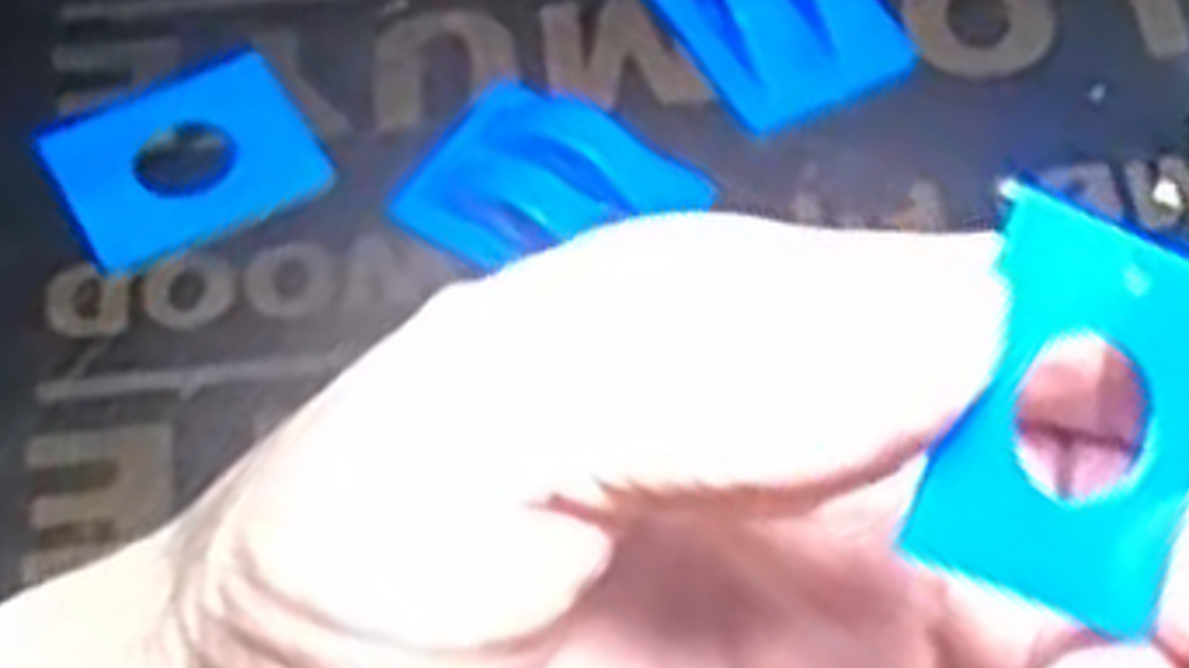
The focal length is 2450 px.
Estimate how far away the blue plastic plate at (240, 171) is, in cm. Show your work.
Edge pixels: (67, 212), (305, 116)
Real span ≈ 4.3 cm
Span in pixels = √((305 - 67)² + (212 - 116)²) = 257 px
Depth = focal length · real span / span in pixels = 2450 · 4.3 / 257 = 41.0 cm
